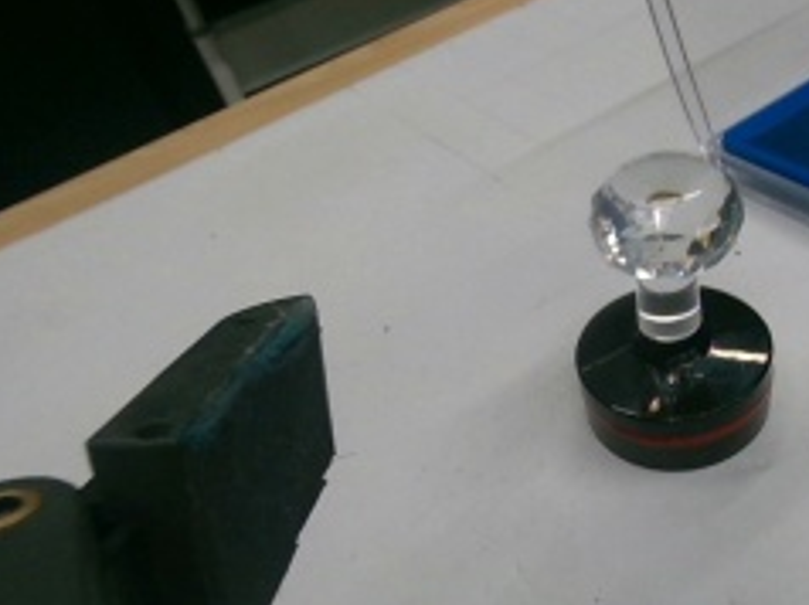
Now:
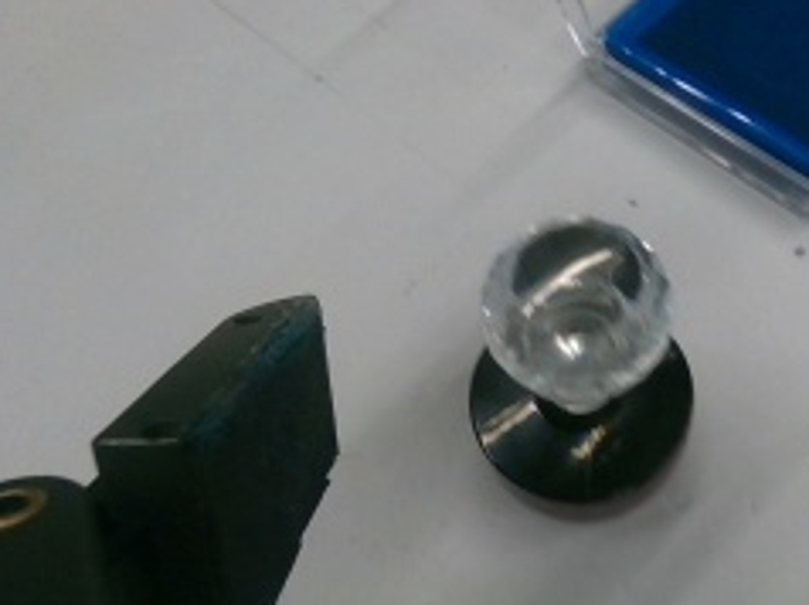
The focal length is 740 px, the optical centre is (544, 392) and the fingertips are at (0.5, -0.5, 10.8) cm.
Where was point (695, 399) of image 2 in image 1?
[771, 392]
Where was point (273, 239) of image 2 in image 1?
[437, 275]
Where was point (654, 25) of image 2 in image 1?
[765, 131]
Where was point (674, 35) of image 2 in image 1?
[781, 137]
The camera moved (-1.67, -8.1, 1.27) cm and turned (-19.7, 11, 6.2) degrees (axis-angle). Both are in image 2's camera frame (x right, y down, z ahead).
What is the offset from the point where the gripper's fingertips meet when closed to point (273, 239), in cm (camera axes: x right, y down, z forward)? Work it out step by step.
Same point in image 1: (437, 275)
Lens distortion: small
With the camera's turn undone = (437, 275) rotated by (19.7, -11, -6.2) degrees = (231, -4)
Shift in y = -4 - 239 = -243 px
Pixels from centre = -4 - 392 = -396 px
Depth = (focal length × move down - pixels from centre × move ahead) / shift = (740 × (-8.1) - (-396) × 1.27) / (-243) = (-5994 - (-502.92)) / (-243) = -5491.08 / (-243) = 22.6 cm
Right of the camera = (x - centre x) × depth / focal length = (273 - 544) × 22.6 / 740 = -8.3 cm
Down from the camera = (y - centre y) × depth / focal length = (239 - 392) × 22.6 / 740 = -4.7 cm
Offset = (right, down, depth) - fingertips = (-8.3, -4.7, 22.6) - (0.5, -0.5, 10.8) = (-8.8, -4.2, 11.8) cm
If I closed now, would that point be between the fingertips? no
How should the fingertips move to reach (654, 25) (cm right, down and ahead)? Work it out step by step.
Same point in image 1: (765, 131)
Lens distortion: small
With the camera's turn undone = (765, 131) rotated by (19.7, -11, -6.2) degrees = (597, -212)
Shift in y = -212 - 25 = -237 px
Pixels from centre = -212 - 392 = -604 px
Depth = (focal length × move down - pixels from centre × move ahead) / shift = (740 × (-8.1) - (-604) × 1.27) / (-237) = (-5994 - (-767.08)) / (-237) = -5226.92 / (-237) = 22.1 cm
Right of the camera = (x - centre x) × depth / focal length = (654 - 544) × 22.1 / 740 = 3.3 cm
Down from the camera = (y - centre y) × depth / focal length = (25 - 392) × 22.1 / 740 = -11.0 cm
Offset = (right, down, depth) - fingertips = (3.3, -11.0, 22.1) - (0.5, -0.5, 10.8) = (2.8, -10.5, 11.3) cm
If I closed now, would that point be between the fingertips? no
